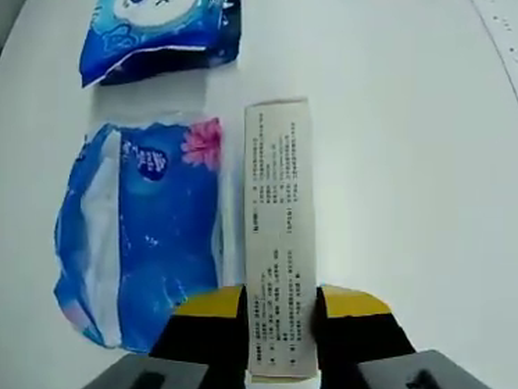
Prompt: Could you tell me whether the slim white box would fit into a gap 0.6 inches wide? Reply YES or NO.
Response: NO

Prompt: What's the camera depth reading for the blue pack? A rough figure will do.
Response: Roughly 4 inches.

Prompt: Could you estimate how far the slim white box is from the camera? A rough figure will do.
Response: 4 inches or so.

